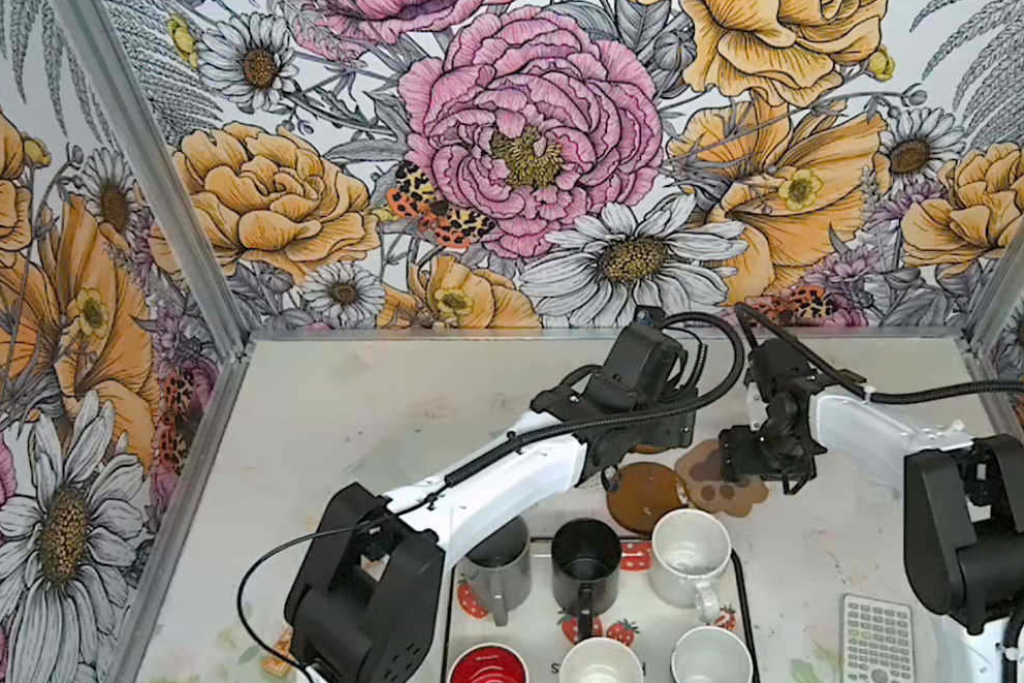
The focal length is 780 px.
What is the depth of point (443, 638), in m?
0.908
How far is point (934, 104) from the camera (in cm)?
100.1
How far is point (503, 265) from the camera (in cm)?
119.2
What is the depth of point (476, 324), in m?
1.281
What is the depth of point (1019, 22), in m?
0.927
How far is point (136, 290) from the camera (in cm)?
102.2
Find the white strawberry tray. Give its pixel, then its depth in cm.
(643, 673), 80.3 cm
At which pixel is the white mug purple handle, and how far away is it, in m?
(600, 680), 0.878 m
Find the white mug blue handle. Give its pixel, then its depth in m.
(710, 665), 0.865 m
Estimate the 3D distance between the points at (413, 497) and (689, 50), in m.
0.682
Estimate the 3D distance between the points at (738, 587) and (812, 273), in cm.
53.1
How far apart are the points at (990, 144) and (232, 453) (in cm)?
111.9
